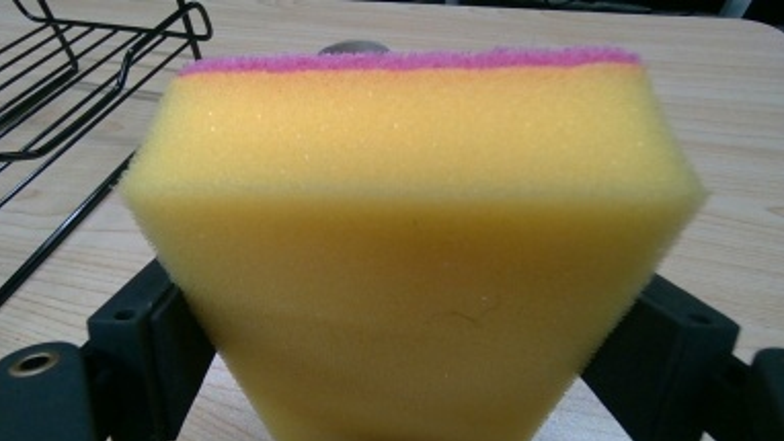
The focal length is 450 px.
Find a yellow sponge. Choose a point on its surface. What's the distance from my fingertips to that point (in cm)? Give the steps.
Where the fingertips would meet: at (385, 271), depth ≈ 11.2 cm
Yellow sponge: at (409, 255), depth ≈ 5.0 cm
Forward = object depth - fingertip depth = 5.0 - 11.2 = -6.2 cm
Right of the fingertips ≈ -0.2 cm
Down from the fingertips ≈ -0.5 cm
Straight-line distance = √(forward² + right² + down²) = √((-6.2)² + (-0.2)² + (-0.5)²) = 6.2 cm
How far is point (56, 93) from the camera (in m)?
0.283
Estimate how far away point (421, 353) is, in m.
0.068
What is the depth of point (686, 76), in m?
0.247
